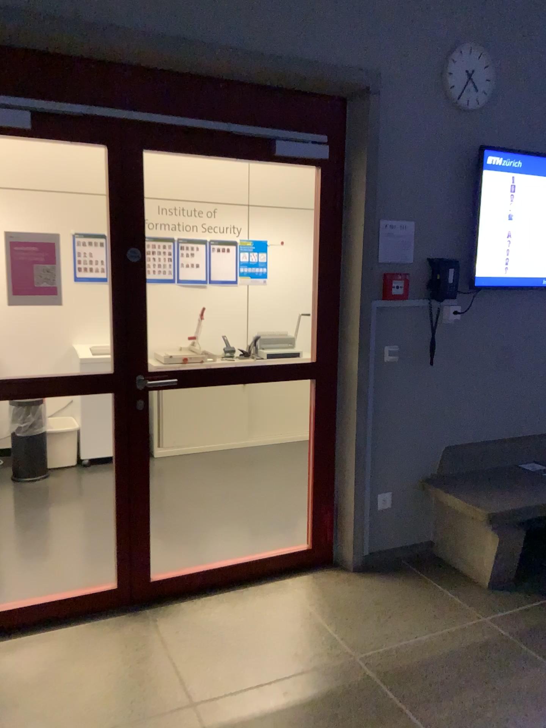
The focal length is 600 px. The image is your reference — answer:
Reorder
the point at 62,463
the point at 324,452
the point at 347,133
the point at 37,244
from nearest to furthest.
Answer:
the point at 37,244 < the point at 347,133 < the point at 324,452 < the point at 62,463

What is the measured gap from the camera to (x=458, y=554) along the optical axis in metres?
3.21

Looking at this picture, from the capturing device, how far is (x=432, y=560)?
10.7 feet

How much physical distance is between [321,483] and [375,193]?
4.93ft

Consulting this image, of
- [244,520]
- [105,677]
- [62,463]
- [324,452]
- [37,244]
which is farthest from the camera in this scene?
[62,463]

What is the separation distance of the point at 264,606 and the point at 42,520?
5.48 ft

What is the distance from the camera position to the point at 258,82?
8.77 ft

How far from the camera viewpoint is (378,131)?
9.63 ft

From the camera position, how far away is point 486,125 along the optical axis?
10.5ft

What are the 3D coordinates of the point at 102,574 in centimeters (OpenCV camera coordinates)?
(-88, 114, 314)

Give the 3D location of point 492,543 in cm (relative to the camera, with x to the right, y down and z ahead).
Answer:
(109, 93, 299)

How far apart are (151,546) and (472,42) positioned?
315cm

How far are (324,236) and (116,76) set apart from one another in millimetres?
1164

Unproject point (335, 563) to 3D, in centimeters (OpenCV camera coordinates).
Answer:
(34, 110, 322)

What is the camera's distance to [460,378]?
337 cm

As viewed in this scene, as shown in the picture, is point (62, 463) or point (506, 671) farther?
point (62, 463)

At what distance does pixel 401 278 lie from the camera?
3.10 meters

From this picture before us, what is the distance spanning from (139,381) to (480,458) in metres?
1.98

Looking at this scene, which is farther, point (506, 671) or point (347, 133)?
point (347, 133)

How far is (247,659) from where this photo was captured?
242 centimetres

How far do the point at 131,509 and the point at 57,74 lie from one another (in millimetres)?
1867

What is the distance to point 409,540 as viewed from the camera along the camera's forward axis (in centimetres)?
336

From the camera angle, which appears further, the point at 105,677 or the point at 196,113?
the point at 196,113
